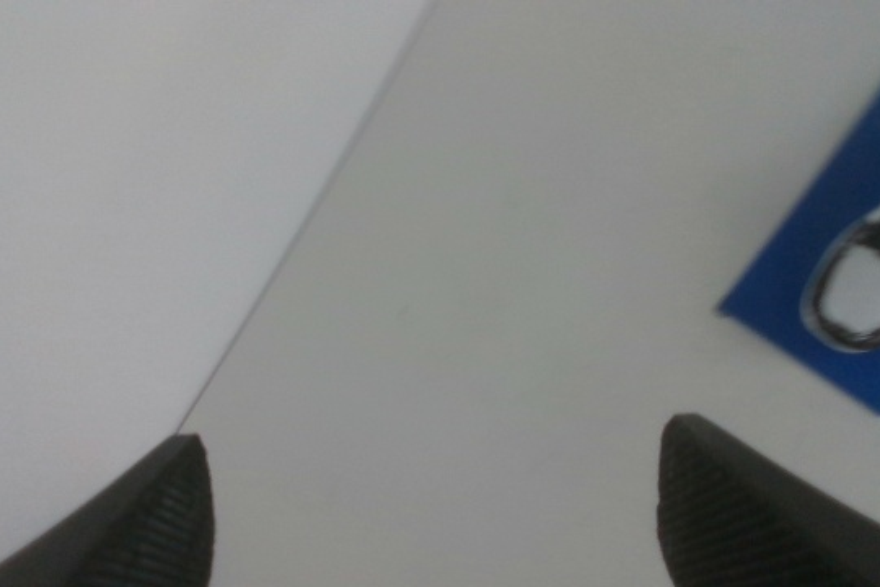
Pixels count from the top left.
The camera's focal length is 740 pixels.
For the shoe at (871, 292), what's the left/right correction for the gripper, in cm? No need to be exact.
23 centimetres right

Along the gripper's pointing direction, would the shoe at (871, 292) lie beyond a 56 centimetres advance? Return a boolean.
False

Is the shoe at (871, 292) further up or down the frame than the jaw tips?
Up

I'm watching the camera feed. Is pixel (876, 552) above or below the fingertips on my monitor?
Below

